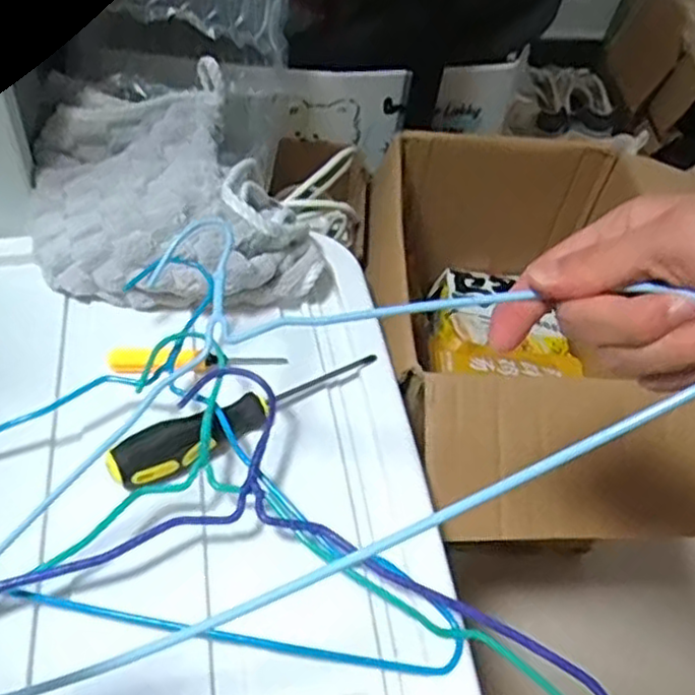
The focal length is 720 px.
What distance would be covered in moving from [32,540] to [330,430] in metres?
0.20

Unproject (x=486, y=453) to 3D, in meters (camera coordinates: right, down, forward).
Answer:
(0.103, 0.079, 0.535)

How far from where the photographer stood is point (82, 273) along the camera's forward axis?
0.55m

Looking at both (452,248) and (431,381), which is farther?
(452,248)

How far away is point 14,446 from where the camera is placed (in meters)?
0.48

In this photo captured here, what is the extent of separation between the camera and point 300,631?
1.391 ft

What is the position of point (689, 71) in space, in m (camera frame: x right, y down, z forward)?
(0.570, -0.460, 1.204)

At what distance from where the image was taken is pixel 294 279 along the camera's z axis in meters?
0.57

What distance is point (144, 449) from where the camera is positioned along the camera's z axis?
1.501 feet

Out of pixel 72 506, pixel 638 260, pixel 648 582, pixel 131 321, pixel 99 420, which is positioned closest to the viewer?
pixel 638 260

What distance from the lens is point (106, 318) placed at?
0.56 metres

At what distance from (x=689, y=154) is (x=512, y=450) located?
999mm

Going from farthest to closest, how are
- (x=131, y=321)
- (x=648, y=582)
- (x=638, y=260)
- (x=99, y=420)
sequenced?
(x=648, y=582)
(x=131, y=321)
(x=99, y=420)
(x=638, y=260)

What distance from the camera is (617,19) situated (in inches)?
54.06

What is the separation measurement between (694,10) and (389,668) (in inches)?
51.31

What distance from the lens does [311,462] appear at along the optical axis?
1.615 feet

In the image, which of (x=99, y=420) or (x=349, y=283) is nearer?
(x=99, y=420)

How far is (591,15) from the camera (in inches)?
55.89

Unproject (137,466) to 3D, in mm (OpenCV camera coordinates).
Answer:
(-131, 75, 452)

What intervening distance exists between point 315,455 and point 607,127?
1.06 m

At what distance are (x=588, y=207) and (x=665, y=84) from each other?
595 millimetres

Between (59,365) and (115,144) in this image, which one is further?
(115,144)

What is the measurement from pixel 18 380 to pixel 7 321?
0.191ft
